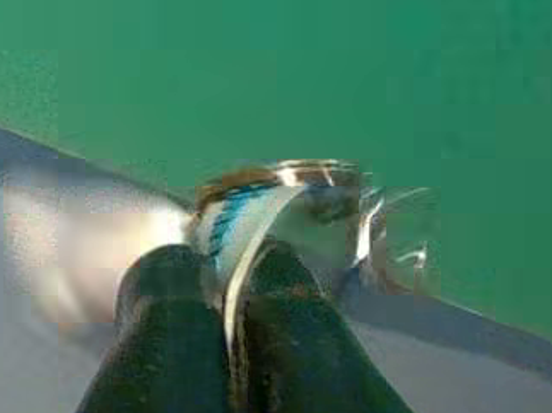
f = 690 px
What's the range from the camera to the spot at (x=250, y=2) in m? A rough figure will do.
0.21
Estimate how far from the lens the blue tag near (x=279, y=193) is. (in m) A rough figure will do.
0.10
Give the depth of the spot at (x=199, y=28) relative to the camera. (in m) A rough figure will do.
0.21
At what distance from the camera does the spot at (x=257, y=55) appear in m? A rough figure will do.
0.22
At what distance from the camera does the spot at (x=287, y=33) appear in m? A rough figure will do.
0.21
